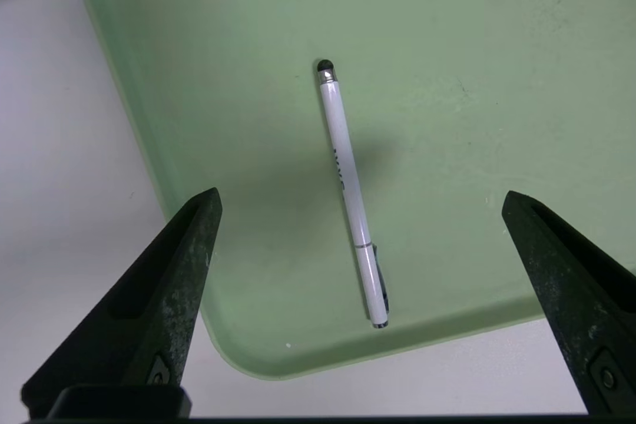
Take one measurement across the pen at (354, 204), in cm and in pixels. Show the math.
True span: about 13.9 cm
Opposite edges: (322, 60), (382, 327)
Apparent span = sqrt((382 - 322)^2 + (327 - 60)^2) = 274 px
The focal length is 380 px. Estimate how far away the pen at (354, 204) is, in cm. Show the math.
Depth = focal length * true span / apparent span = 380 * 13.9 / 274 = 19.3 cm
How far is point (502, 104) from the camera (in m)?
0.187
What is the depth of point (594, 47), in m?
0.181
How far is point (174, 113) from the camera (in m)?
0.190
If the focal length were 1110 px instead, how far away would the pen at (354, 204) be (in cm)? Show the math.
Depth = focal length * true span / apparent span = 1110 * 13.9 / 274 = 56.3 cm
